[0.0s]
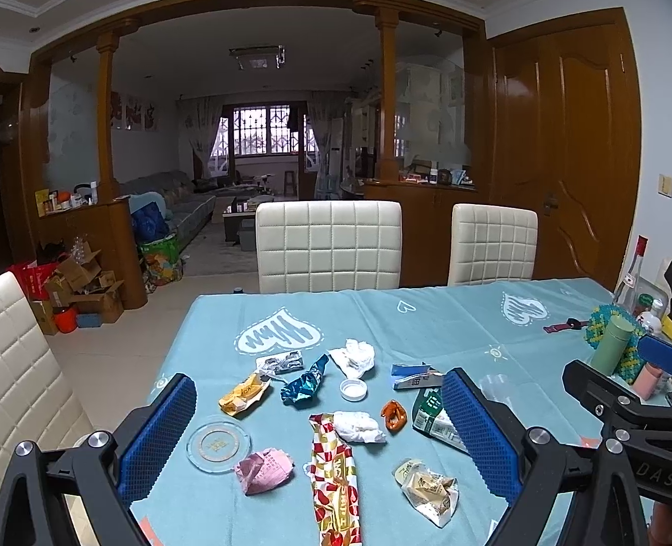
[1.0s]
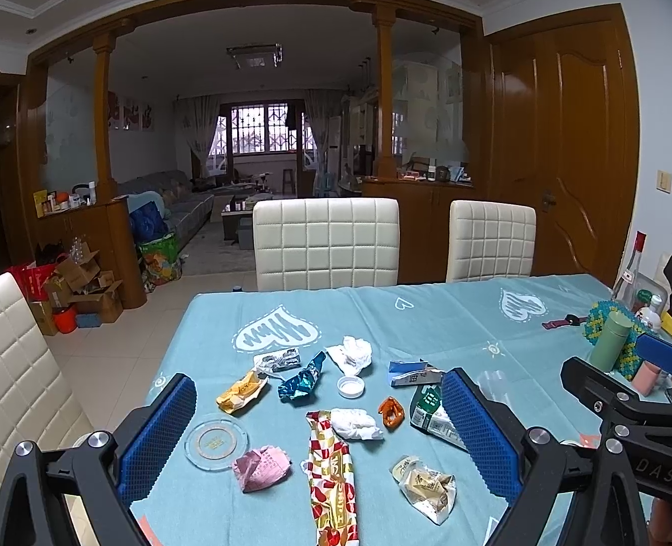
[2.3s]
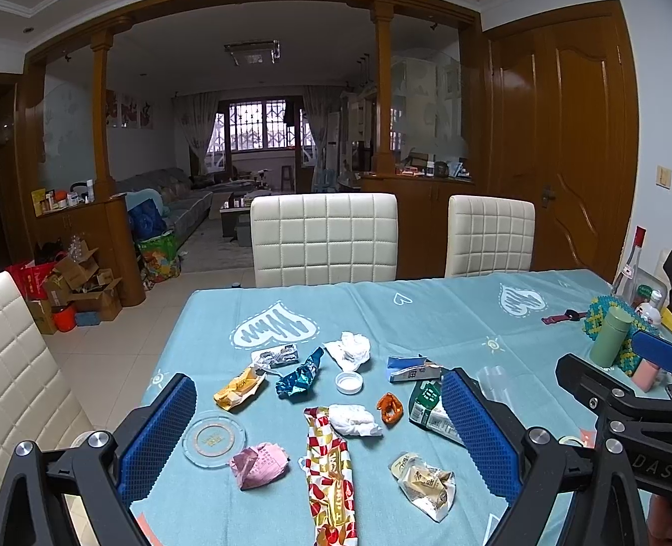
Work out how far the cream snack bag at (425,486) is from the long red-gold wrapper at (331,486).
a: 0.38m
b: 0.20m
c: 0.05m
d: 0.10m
d
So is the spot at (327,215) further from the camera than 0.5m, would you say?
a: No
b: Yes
b
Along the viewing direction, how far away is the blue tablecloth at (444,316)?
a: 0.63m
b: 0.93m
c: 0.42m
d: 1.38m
a
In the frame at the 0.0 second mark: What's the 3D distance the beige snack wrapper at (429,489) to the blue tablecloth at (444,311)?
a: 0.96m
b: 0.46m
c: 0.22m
b
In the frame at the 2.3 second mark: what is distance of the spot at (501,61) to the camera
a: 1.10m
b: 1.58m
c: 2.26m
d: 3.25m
b
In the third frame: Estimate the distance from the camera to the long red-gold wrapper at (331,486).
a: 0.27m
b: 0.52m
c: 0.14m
a
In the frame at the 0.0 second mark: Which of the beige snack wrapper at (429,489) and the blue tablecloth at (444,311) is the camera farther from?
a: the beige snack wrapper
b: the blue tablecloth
b
